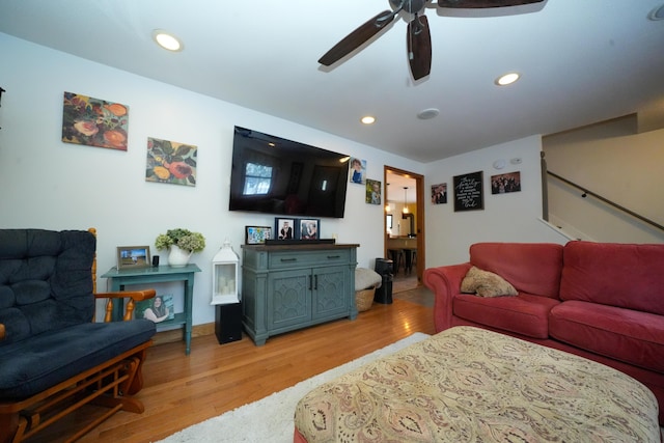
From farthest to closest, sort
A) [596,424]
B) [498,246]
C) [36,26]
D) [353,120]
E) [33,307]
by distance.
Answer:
[353,120]
[498,246]
[36,26]
[33,307]
[596,424]

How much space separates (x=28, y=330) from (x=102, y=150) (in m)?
1.40

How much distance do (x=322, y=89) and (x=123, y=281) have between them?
2326 mm

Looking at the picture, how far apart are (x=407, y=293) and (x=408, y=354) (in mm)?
3174

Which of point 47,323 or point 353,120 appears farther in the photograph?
point 353,120

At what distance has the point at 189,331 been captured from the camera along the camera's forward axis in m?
1.92

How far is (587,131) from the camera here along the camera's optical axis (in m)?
3.48

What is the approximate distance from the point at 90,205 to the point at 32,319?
968mm

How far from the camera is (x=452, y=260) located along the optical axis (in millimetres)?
4160

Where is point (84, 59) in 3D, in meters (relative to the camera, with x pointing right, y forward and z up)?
(-2.04, 1.92, 1.33)

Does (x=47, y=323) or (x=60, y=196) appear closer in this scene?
(x=47, y=323)

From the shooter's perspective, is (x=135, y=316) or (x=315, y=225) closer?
(x=135, y=316)

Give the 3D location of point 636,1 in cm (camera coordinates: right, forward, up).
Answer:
(182, 139, 131)

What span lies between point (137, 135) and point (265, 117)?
4.11 feet

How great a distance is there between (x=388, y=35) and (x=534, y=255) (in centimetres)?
228

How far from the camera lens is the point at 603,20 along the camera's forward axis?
151cm

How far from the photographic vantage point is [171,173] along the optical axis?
221cm

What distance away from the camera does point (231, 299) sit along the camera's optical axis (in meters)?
2.21

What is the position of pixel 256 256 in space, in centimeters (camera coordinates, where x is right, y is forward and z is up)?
(-70, 216, -33)

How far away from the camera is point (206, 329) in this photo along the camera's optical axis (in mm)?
2322

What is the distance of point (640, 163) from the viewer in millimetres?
3064

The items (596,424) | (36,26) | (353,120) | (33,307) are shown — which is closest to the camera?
(596,424)

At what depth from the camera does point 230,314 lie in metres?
2.15
